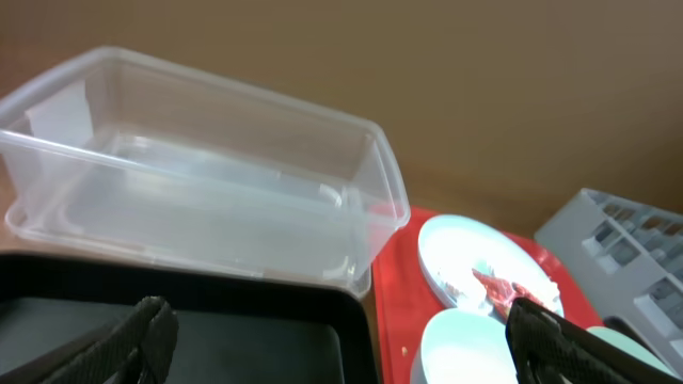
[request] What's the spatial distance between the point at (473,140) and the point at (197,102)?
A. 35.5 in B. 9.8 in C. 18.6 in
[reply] C
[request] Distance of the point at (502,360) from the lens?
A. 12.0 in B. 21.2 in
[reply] A
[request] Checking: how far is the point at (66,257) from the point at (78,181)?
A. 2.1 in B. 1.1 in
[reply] A
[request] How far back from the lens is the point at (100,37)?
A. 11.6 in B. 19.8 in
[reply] B
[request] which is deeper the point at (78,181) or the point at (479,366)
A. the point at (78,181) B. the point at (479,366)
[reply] B
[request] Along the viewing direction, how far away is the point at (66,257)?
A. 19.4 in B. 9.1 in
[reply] B
